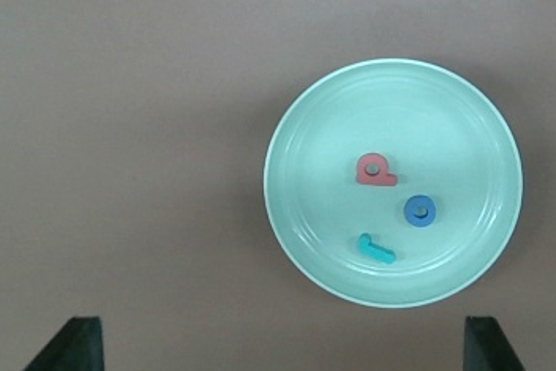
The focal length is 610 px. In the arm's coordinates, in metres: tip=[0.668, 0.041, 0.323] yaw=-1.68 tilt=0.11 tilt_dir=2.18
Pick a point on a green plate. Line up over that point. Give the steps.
Green plate: pixel (408, 111)
Spot straight below the gripper: (346, 110)
Gap right in the image ≈ 0.048 m
Gap up in the image ≈ -0.002 m
Image right, in the arm's axes = (cos(yaw), sin(yaw)) = (cos(-1.68), sin(-1.68)) = (-0.109, -0.994)
Image up, in the arm's axes = (-sin(yaw), cos(yaw)) = (0.994, -0.109)
Move = gap right × image right + gap up × image up = 0.048 × (-0.109, -0.994) + (-0.002) × (0.994, -0.109) = (-0.007, -0.047) m
New position = tip + move = (0.668, 0.041) + (-0.007, -0.047) = (0.661, -0.006) m
Length of the move = √((-0.007)² + (-0.047)²) = 0.048 m
Lined up before the move (within 0.02 m)? 0.048 ≥ 0.02, so no
